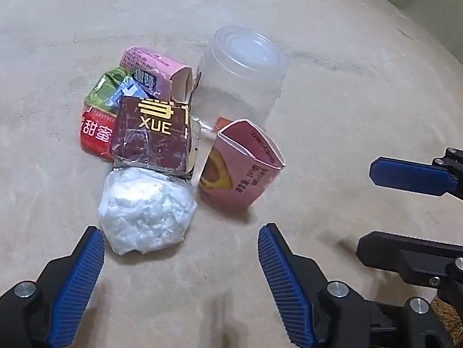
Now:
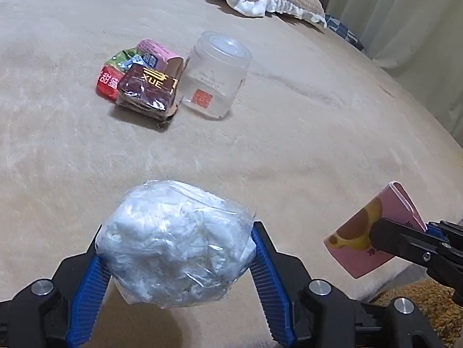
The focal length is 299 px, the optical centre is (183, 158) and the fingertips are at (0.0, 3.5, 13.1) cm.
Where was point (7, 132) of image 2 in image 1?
out of view
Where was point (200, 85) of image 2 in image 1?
[219, 98]
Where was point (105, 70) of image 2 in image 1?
[88, 115]
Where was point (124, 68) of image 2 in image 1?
[113, 106]
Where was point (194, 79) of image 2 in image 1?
[210, 88]
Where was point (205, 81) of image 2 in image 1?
[225, 92]
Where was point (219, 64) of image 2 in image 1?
[247, 83]
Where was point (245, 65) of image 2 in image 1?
[280, 77]
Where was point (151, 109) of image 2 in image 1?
[164, 172]
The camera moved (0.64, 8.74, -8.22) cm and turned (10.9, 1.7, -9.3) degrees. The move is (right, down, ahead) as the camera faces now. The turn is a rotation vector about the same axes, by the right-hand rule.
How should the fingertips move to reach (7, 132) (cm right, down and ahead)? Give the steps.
Match in image 1: out of view, so can't triangulate
Estimated depth ≈ 21.5 cm
Right of the camera ≈ -14.5 cm
Down from the camera ≈ -2.1 cm
Offset = (right, down, depth) − fingertips = (-14.5, -2.1, 21.5) − (0.0, 3.5, 13.1) = (-14.5, -5.6, 8.4) cm
Between the fingers? no
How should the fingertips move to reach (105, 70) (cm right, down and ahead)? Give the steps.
Match in image 1: (88, 115)
Lens distortion: small
Without the rotation = (88, 115) rotated by (-10.9, -1.7, 9.3) degrees = (83, 156)
Disparity in y = 156 − 70 = 86 px
Pixels from centre = 156 − 158 = -2 px
Depth = (focal length × move down − pixels from centre × move ahead) / disparity = (299 × 8.74 − (-2) × (-8.22)) / 86 = (2613.26 − 16.44) / 86 = 2596.82 / 86 = 30.2 cm
Right of the camera ≈ -8.3 cm
Down from the camera ≈ -9.4 cm
Offset = (right, down, depth) − fingertips = (-8.3, -9.4, 30.2) − (0.0, 3.5, 13.1) = (-8.3, -12.9, 17.1) cm
Between the fingers? no
